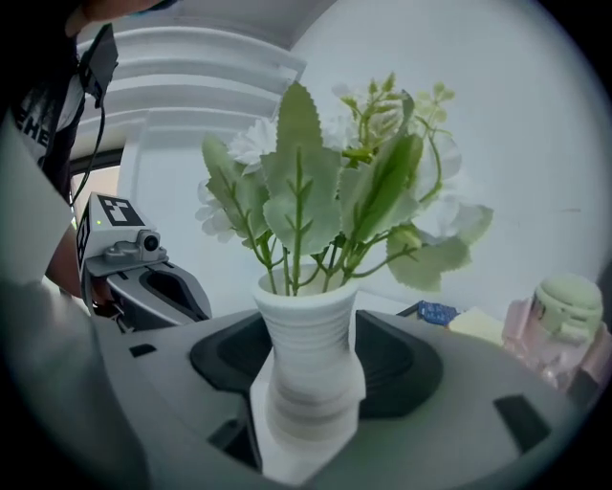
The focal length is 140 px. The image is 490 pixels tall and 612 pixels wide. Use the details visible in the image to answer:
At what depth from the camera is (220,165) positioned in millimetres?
67

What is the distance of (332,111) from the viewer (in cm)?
46.5

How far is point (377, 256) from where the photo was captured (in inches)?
16.71

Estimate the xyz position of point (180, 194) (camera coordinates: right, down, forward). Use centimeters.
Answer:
(-77.7, -29.2, 67.5)

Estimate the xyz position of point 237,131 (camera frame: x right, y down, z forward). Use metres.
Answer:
(-0.526, -0.820, 0.841)

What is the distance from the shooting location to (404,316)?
0.257 metres

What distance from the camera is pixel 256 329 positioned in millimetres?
72

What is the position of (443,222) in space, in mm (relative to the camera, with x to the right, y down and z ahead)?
(313, -48, 264)

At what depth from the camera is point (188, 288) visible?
0.388ft

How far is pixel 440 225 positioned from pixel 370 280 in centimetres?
26.8

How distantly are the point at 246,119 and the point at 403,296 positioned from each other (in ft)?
4.718

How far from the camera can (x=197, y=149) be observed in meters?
0.705

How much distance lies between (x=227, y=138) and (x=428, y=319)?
4.416 ft

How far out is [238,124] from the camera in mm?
836

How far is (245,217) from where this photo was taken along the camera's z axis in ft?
0.250

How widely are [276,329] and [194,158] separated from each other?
1.126 meters

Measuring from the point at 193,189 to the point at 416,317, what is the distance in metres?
1.158
